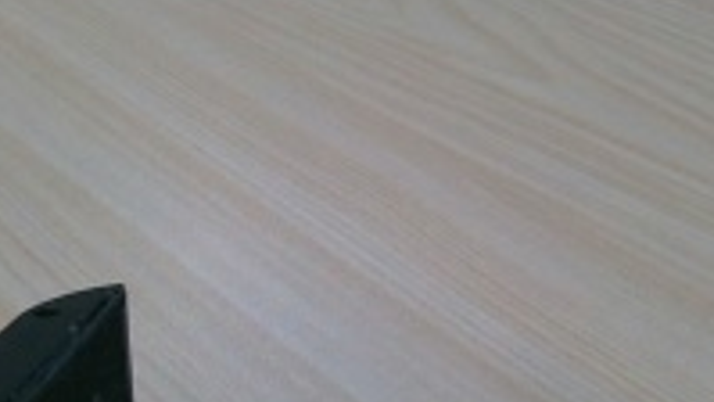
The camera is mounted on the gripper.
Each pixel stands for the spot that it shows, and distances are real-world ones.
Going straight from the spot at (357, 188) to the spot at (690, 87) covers 12 centimeters.
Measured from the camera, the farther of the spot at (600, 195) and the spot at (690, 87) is the spot at (690, 87).
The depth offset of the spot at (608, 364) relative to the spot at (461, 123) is -6 centimeters.
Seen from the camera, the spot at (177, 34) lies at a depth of 26 centimeters.
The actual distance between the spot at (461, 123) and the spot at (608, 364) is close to 9 centimeters.
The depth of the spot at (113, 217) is 20 centimeters.
